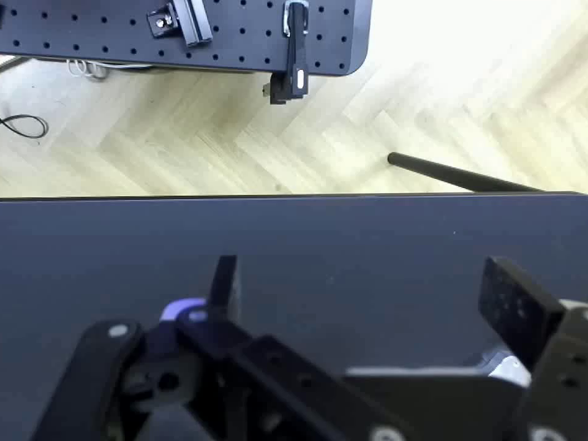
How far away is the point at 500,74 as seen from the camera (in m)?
1.523

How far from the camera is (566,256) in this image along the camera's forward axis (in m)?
0.722

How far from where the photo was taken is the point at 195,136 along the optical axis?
1383 mm

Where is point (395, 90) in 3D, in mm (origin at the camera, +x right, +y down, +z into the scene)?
(329, -420, 1469)

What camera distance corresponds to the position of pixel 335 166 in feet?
4.897

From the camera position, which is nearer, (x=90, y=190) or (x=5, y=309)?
(x=5, y=309)

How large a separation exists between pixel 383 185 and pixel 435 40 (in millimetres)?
487

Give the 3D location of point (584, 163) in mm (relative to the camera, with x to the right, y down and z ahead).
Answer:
(1050, -208, 1668)

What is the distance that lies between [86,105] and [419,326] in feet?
3.675

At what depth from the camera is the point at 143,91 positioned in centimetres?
132.2

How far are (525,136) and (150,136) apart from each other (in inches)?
49.73

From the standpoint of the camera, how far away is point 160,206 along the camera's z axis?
586 millimetres

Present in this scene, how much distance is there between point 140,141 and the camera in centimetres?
135.4

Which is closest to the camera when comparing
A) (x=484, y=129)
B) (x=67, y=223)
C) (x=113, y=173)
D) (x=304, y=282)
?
(x=67, y=223)

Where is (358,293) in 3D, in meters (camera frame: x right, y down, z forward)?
(0.095, 0.107, 0.666)

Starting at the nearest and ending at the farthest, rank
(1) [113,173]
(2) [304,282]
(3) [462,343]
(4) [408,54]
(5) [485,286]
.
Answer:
(5) [485,286] → (2) [304,282] → (3) [462,343] → (1) [113,173] → (4) [408,54]

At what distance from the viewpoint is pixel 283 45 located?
0.534 meters

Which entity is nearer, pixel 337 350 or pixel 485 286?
pixel 485 286

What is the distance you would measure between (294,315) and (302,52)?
36.0 cm

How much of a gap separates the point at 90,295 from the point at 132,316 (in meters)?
0.062

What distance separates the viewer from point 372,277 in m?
0.665

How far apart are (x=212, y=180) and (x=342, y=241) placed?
2.838 feet

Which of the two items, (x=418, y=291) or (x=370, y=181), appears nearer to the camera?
(x=418, y=291)
